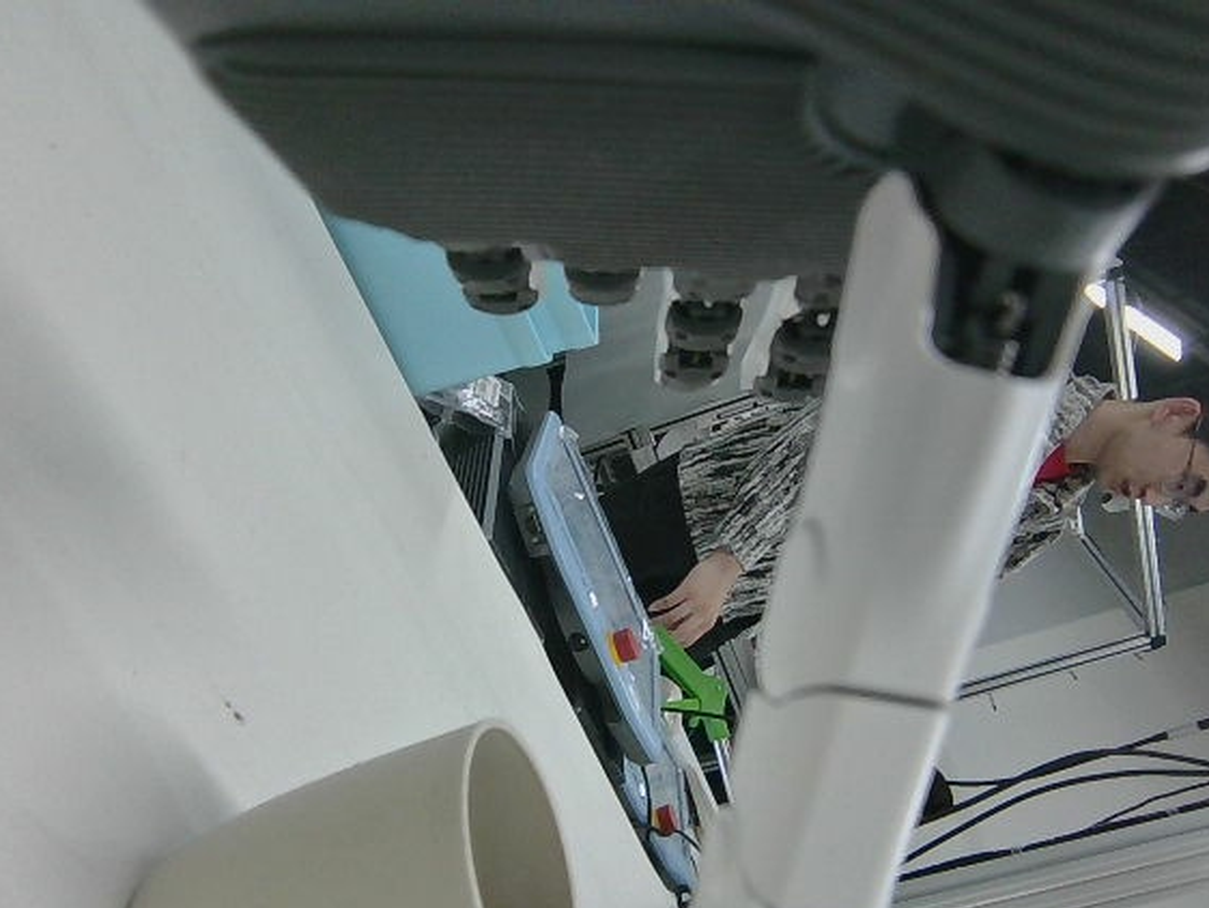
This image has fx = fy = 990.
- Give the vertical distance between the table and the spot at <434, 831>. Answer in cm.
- 10.0 cm.
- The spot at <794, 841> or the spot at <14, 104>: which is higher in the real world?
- The spot at <794, 841>.
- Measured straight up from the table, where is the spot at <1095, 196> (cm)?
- 23.0 cm.
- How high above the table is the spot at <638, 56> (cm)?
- 20.2 cm.
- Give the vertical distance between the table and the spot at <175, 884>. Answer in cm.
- 1.8 cm.
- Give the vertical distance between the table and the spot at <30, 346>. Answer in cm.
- 0.0 cm.
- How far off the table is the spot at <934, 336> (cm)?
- 21.7 cm.
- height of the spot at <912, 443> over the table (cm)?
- 21.3 cm.
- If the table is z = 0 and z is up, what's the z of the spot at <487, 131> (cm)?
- 18.8 cm.
